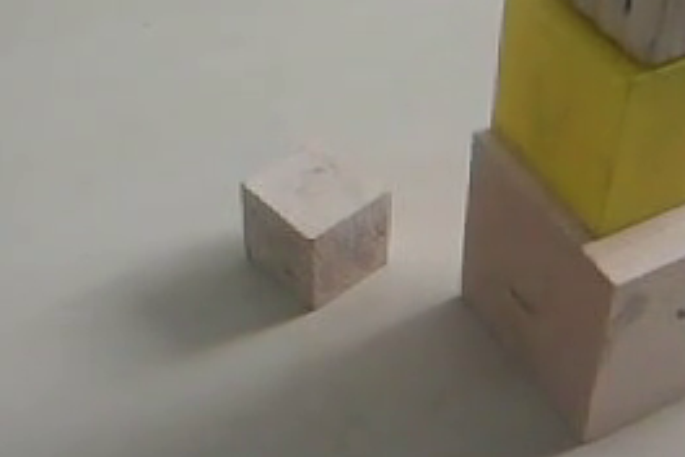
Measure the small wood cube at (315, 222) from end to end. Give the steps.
Physical size: about 5.2 cm
Opposite edges: (278, 164), (354, 282)
Apparent size = sqrt((354 - 278)^2 + (282 - 164)^2) = 140 px
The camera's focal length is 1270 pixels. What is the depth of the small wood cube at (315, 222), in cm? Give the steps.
Depth = focal length * physical size / apparent size = 1270 * 5.2 / 140 = 47.2 cm
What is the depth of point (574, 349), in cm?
41.0
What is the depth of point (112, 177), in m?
0.524
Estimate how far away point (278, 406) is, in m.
0.441
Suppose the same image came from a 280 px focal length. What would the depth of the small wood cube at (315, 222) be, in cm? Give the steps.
Depth = focal length * physical size / apparent size = 280 * 5.2 / 140 = 10.4 cm
